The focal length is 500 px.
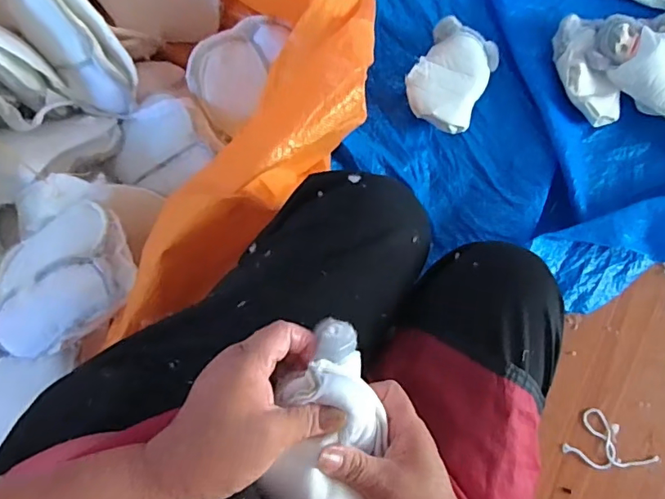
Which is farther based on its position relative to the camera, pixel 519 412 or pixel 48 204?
pixel 48 204

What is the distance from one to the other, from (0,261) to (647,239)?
85.4cm

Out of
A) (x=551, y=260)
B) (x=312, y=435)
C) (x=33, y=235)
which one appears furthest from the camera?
(x=551, y=260)

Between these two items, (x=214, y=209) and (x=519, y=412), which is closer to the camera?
(x=519, y=412)

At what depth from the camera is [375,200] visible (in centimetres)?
43.9

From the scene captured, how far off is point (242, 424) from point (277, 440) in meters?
0.024

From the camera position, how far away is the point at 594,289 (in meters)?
0.732

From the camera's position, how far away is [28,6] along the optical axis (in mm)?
649

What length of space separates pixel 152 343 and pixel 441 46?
0.642m

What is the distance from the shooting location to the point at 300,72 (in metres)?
0.605

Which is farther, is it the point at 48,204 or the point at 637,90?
the point at 637,90

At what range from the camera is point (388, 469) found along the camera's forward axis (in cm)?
33.6

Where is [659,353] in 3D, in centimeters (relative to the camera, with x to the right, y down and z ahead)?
(55.7, 17.8, 76.9)

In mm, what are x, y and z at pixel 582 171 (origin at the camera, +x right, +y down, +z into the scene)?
(426, -133, 796)

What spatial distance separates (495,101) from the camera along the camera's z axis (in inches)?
32.41

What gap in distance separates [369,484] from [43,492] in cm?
18.2

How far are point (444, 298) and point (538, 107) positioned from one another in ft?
1.648

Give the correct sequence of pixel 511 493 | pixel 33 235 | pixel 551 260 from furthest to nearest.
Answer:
1. pixel 551 260
2. pixel 33 235
3. pixel 511 493

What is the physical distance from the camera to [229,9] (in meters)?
0.820

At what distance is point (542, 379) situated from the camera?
41.9 centimetres

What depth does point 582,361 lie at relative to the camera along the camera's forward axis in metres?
0.770

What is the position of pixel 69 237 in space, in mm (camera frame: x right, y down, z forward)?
(-262, -11, 566)

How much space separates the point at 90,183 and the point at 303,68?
0.273 metres
